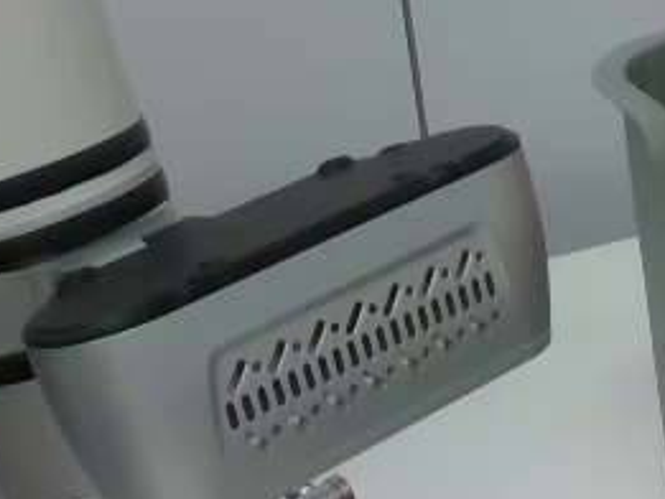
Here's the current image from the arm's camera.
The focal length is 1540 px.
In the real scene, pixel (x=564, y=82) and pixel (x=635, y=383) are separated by 22.7 cm, point to point.
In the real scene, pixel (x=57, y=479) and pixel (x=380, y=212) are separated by 8.3 cm, point to point.
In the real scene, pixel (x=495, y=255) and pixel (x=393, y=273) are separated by 2.7 cm, point to point.
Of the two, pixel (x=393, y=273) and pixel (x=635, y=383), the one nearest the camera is pixel (x=393, y=273).
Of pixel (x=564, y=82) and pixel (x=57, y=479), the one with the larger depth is pixel (x=564, y=82).
